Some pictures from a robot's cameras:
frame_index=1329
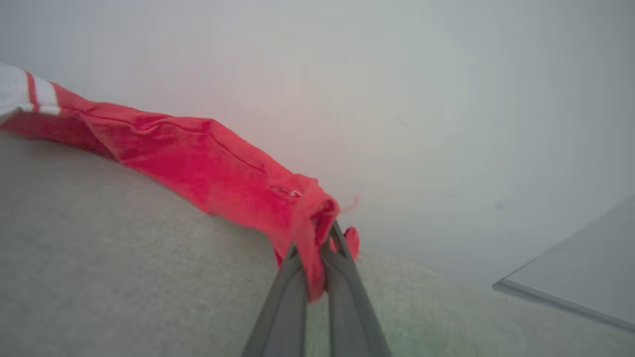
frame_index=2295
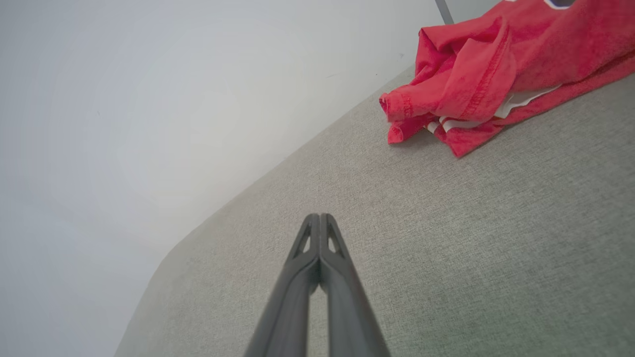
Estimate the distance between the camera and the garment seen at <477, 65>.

16 centimeters

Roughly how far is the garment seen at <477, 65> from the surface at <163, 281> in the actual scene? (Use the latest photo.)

63 centimeters

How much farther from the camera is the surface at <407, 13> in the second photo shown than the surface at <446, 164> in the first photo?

20 centimeters

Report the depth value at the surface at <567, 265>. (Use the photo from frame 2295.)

12 centimeters

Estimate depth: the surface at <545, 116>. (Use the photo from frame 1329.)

22 centimeters

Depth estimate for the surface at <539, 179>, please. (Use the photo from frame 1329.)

27 centimeters

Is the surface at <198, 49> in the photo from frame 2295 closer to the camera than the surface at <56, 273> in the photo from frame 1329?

no

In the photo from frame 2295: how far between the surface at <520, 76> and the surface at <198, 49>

59 centimeters

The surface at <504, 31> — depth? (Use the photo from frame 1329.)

19 centimeters

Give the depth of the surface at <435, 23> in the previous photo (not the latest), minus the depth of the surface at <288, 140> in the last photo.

-47 centimeters

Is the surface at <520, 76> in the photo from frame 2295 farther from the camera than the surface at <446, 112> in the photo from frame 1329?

no

